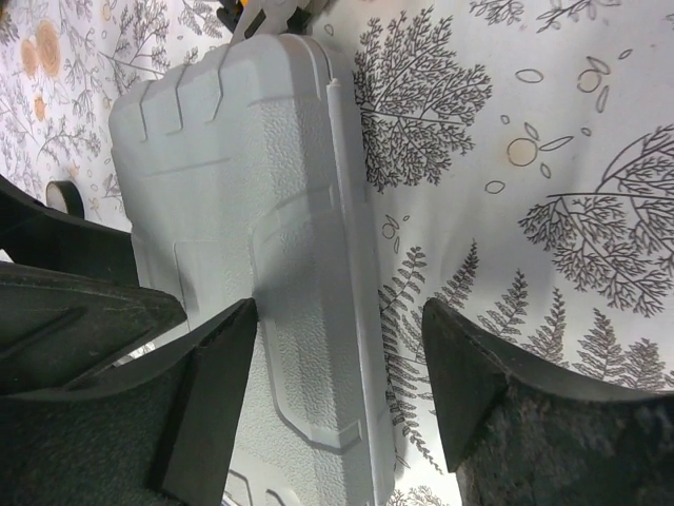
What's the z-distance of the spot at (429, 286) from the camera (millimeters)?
161mm
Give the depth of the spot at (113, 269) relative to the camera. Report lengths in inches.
8.8in
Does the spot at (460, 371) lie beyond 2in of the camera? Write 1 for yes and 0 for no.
1
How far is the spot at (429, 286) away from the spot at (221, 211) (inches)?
3.3in
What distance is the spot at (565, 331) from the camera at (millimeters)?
134mm
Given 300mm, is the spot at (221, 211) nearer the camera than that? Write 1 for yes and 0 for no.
1
